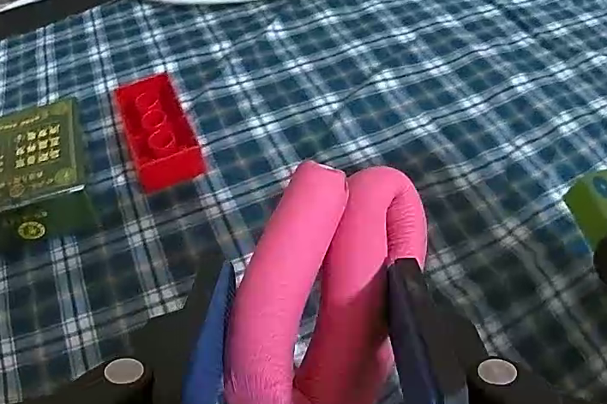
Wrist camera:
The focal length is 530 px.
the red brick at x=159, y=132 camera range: 248 mm
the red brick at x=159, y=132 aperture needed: 34 mm
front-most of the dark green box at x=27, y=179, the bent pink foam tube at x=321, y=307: the bent pink foam tube
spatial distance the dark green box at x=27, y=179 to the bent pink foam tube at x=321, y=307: 162 mm
